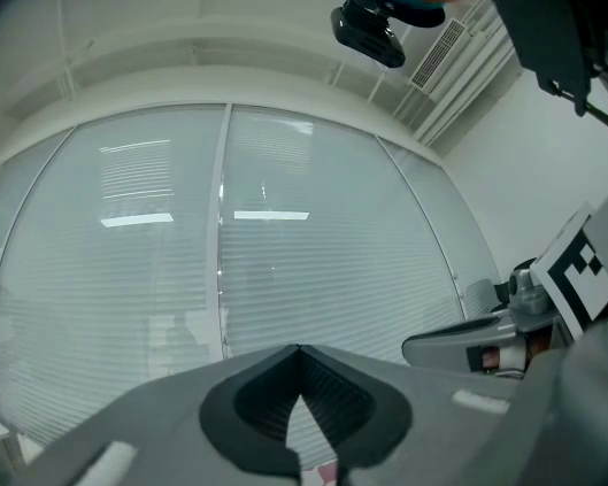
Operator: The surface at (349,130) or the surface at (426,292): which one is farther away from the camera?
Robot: the surface at (349,130)
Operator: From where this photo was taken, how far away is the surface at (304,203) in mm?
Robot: 628 millimetres
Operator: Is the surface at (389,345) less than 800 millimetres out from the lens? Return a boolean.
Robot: true
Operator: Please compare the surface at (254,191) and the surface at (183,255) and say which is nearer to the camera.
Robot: the surface at (183,255)
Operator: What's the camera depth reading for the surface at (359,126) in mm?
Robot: 1173 millimetres
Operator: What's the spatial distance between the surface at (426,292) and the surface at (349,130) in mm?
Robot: 1126 millimetres
